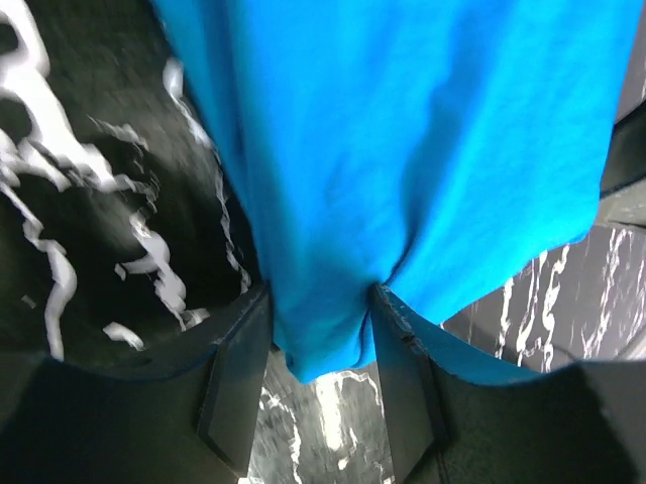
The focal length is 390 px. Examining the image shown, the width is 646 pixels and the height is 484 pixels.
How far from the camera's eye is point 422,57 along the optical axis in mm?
141

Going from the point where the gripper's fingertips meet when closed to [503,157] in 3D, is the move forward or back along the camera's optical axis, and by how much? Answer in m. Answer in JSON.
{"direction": "forward", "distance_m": 0.021}

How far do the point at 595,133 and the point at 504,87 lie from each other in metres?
0.070

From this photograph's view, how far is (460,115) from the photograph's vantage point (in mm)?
150

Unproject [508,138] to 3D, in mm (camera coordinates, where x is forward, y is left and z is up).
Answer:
(168, -79, 46)

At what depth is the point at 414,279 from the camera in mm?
162

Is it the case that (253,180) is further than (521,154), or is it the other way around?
(521,154)

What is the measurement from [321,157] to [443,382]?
0.086 meters

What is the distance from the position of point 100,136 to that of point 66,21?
0.027m

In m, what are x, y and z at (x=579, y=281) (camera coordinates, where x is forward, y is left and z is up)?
(0.365, -0.239, -0.034)

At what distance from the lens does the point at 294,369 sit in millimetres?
156

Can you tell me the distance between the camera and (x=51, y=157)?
101mm

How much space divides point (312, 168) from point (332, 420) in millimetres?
135

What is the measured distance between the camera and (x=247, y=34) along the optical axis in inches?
4.18

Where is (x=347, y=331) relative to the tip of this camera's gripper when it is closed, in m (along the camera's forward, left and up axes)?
(0.005, -0.011, -0.014)

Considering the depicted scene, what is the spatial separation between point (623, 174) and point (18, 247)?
0.312 m

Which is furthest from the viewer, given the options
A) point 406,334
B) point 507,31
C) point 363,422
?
point 363,422

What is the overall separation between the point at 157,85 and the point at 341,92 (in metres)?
0.056

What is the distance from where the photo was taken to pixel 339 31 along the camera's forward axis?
12.1cm

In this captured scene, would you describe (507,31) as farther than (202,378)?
Yes

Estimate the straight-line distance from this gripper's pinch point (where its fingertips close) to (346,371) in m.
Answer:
0.064

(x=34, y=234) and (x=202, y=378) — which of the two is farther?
(x=34, y=234)

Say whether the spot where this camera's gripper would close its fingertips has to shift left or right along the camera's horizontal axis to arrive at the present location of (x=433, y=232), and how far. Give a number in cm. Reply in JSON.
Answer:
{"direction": "right", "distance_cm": 4.5}

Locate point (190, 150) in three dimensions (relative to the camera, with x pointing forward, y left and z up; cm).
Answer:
(12.1, 4.2, 2.9)

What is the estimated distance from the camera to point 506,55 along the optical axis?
154 millimetres

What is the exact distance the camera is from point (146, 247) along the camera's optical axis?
122 millimetres

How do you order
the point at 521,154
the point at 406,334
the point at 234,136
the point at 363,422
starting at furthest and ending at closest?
the point at 363,422 > the point at 521,154 > the point at 234,136 > the point at 406,334
